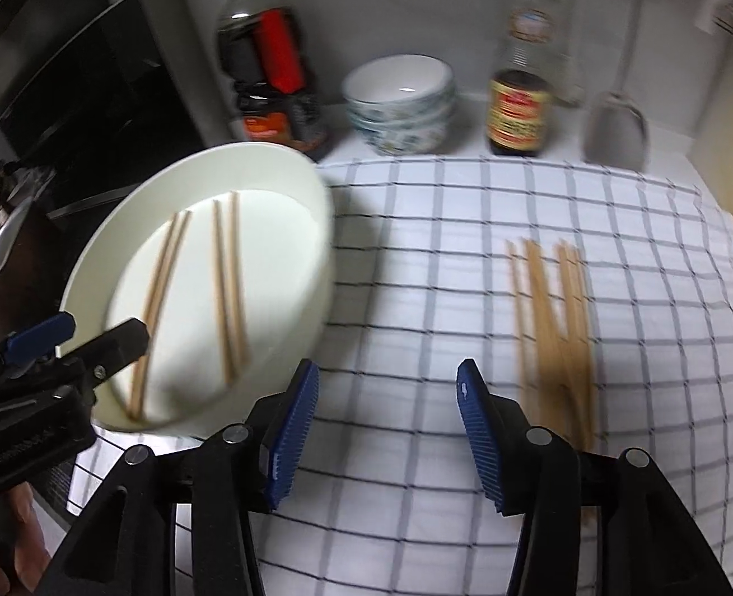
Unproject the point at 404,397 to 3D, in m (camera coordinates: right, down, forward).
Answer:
(0.026, 0.071, 0.240)

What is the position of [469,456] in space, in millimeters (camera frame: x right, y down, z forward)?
(69, 108, 210)

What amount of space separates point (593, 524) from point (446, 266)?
0.796 ft

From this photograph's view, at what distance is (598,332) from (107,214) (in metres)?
0.711

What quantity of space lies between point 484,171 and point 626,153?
184 millimetres

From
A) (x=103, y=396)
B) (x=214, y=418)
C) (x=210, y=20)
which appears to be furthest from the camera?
(x=210, y=20)

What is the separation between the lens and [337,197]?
13.79 inches

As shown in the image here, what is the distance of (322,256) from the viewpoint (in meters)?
0.214

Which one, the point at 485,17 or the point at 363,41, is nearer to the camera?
the point at 485,17

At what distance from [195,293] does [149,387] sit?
9.7cm

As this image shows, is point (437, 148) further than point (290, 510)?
Yes

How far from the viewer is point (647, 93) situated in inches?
11.36

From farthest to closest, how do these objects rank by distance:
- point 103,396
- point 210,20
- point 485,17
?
1. point 210,20
2. point 485,17
3. point 103,396

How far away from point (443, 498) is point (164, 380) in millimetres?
234

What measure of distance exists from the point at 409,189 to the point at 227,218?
192mm

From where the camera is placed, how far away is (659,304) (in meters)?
0.232

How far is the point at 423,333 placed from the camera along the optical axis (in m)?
0.263

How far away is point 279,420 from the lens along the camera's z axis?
88 mm

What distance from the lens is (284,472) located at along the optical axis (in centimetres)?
7.9

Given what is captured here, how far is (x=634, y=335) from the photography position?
0.742 ft

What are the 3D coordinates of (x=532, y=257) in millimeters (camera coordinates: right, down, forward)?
(146, -35, 280)

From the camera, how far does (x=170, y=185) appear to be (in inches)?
13.07

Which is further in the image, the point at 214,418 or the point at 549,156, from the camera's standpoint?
the point at 549,156
